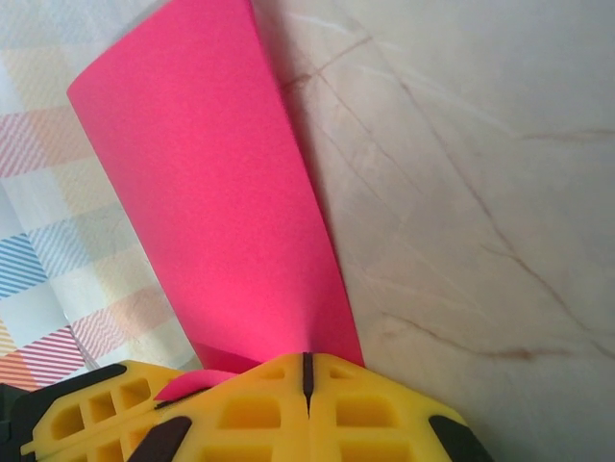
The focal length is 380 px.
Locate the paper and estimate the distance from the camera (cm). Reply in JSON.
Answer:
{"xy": [220, 192], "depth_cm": 8.9}

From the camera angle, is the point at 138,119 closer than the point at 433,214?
No

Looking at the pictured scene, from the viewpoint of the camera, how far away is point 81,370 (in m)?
0.664

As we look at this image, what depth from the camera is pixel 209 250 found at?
4.21 inches

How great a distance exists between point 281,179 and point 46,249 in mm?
484

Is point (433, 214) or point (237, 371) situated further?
point (237, 371)

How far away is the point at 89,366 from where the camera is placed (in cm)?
61.3

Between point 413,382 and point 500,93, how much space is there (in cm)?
5.4

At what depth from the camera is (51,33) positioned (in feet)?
0.475

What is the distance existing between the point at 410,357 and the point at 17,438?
0.473 ft

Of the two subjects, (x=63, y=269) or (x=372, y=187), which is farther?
(x=63, y=269)

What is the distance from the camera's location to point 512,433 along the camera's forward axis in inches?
2.37

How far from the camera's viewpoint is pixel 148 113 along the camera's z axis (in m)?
0.097

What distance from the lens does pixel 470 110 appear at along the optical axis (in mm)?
46

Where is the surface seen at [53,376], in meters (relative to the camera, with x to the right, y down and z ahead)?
(-0.425, 0.245, 0.636)

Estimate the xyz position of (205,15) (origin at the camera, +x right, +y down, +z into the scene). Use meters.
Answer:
(-0.018, -0.040, 0.069)

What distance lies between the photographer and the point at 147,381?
6.06 inches

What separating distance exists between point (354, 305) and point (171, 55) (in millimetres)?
65
